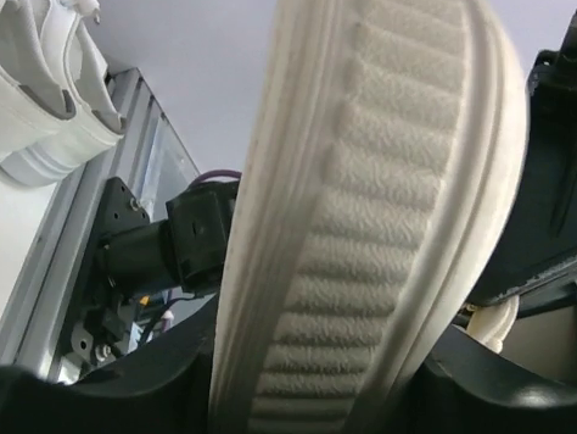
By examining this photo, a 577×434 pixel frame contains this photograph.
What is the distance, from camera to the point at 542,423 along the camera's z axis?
0.136 ft

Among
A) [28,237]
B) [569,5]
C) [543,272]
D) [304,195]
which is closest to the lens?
[304,195]

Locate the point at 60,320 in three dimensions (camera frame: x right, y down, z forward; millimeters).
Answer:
(-168, 76, 356)

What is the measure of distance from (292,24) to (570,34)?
0.428 feet

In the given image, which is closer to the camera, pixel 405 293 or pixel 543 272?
pixel 405 293

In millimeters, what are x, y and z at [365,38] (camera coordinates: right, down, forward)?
(11, -25, 67)

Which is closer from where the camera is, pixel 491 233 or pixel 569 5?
pixel 491 233

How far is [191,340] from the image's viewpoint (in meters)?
0.092

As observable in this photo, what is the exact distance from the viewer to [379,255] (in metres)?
0.071

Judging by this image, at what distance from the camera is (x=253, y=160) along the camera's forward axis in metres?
0.072

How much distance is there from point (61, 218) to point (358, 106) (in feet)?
1.310

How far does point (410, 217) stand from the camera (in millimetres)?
70

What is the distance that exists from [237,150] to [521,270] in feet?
2.109

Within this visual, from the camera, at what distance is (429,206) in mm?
70

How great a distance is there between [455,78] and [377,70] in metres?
0.012

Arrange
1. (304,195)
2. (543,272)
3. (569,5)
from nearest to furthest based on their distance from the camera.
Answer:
(304,195), (543,272), (569,5)

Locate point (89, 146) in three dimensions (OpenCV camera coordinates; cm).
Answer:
(-14.3, -5.0, 35.0)

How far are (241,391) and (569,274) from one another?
0.415 ft

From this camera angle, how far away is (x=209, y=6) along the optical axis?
1.961ft

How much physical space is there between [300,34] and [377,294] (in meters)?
0.040

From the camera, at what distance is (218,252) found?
1.215ft

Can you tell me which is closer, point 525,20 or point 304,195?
point 304,195

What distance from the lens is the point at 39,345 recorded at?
0.333 m
